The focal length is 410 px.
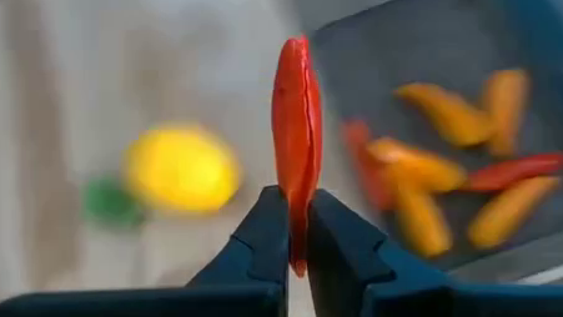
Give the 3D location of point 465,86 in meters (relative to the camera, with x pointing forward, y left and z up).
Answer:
(0.257, -0.116, 0.046)

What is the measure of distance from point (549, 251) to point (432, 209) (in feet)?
0.222

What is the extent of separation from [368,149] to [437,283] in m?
0.187

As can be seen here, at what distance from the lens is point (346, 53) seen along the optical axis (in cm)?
27.2

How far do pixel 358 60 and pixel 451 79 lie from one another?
0.195 ft

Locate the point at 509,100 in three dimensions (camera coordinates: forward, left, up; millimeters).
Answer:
(240, -134, 34)

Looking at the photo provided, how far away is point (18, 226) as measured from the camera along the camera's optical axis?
27.0 centimetres

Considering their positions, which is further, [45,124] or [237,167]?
[45,124]

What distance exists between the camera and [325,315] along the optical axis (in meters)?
0.084

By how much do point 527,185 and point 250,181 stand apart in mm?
159

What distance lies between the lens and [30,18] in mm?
309

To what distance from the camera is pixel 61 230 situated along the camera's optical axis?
0.266 m

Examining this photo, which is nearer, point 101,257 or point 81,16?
point 101,257

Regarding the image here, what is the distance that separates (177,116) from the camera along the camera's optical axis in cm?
27.5

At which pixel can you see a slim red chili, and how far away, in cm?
(295, 122), 9.8 cm

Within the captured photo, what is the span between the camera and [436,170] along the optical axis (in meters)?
0.235

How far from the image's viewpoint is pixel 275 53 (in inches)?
10.95

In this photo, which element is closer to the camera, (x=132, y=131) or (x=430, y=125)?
(x=430, y=125)
